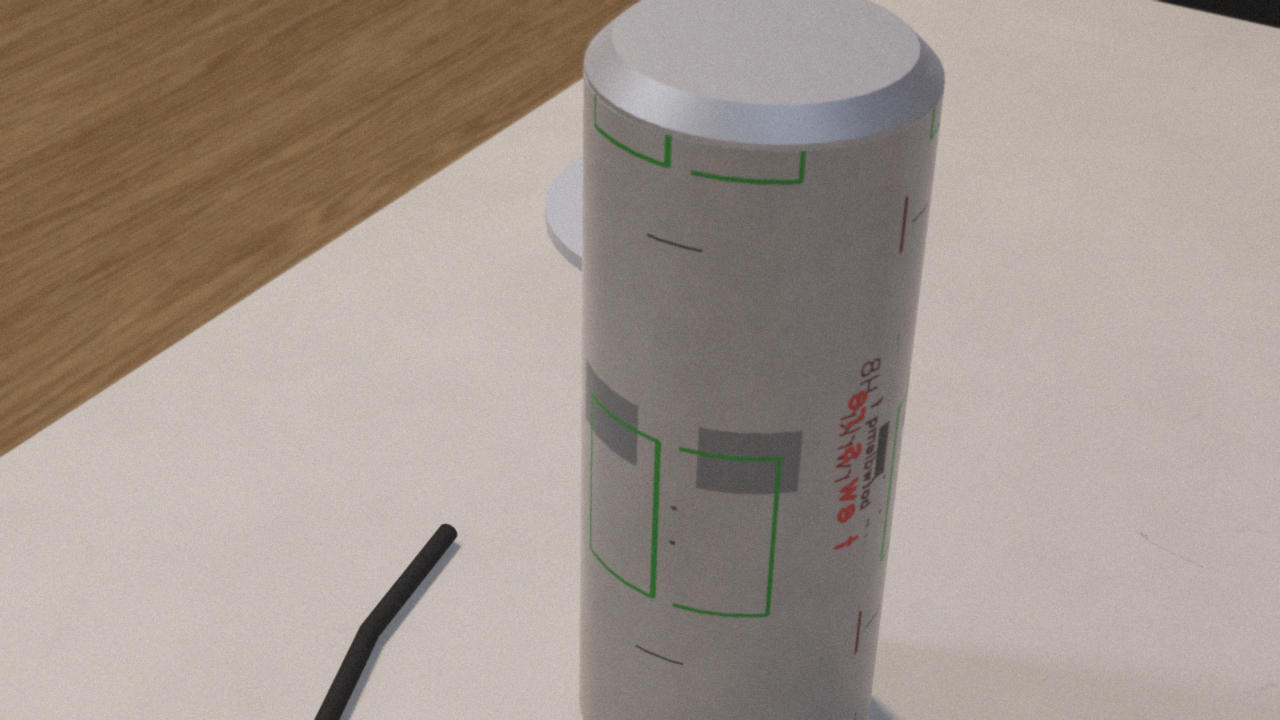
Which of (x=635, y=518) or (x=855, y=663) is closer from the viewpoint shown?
(x=635, y=518)

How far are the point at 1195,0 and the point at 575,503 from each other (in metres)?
0.522

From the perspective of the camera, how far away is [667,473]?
0.291 metres

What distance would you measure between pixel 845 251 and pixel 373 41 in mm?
2081

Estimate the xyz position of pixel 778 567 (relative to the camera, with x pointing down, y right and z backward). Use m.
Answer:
(0.033, 0.022, -0.298)

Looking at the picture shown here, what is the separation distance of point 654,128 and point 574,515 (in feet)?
0.500

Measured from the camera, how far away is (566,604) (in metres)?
0.375

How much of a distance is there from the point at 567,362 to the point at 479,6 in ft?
6.546

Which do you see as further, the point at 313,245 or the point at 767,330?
the point at 313,245

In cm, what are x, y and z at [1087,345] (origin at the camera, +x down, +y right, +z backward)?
(-0.4, 10.8, -46.0)

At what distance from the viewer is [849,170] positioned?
0.858 feet

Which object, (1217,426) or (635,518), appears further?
(1217,426)

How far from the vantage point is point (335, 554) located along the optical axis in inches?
15.20

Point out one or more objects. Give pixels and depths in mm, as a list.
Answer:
- can (746, 350): 275 mm

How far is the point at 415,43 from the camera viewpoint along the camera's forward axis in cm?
228.4

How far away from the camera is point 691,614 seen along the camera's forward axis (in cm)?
30.4

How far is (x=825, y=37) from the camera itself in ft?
0.910

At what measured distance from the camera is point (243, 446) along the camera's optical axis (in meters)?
0.417
